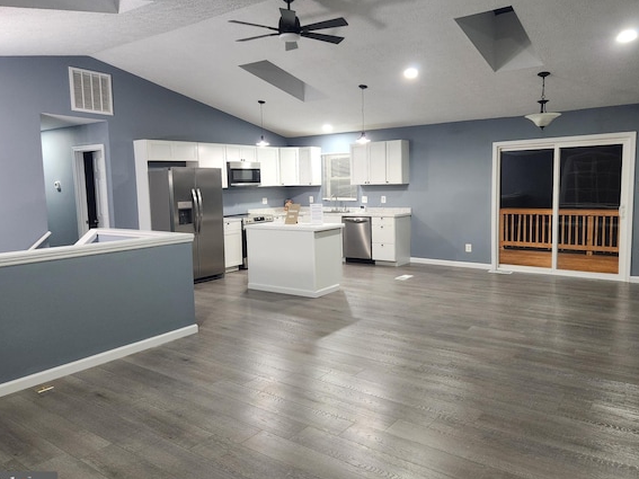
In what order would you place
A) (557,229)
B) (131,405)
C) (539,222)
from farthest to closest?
(539,222), (557,229), (131,405)

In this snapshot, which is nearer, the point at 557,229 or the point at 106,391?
the point at 106,391

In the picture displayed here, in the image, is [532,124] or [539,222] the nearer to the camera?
[532,124]

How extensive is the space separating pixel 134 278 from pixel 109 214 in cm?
309

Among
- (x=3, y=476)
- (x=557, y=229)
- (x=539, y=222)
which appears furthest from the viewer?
(x=539, y=222)

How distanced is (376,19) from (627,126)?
3.76 m

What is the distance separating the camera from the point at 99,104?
6.20 m

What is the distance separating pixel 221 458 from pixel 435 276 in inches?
195

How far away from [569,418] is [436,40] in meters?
3.72

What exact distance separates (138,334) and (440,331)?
2634 millimetres

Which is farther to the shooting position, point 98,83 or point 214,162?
point 214,162

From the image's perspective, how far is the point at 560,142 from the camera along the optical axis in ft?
21.2

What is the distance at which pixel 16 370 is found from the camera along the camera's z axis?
323 centimetres

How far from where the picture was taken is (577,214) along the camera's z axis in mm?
7516

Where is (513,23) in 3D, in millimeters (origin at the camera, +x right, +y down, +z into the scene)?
(2127, -2374, 5068)

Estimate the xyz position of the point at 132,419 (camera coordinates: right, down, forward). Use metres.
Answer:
(-1.09, 1.05, 2.81)

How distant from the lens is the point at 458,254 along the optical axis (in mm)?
7535

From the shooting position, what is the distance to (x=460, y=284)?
20.5 feet

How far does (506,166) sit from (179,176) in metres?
5.11

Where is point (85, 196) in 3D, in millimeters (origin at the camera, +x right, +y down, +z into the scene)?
(-3445, -633, 6996)

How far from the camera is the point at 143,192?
664cm

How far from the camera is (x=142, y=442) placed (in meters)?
2.56

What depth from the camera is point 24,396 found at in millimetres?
3155
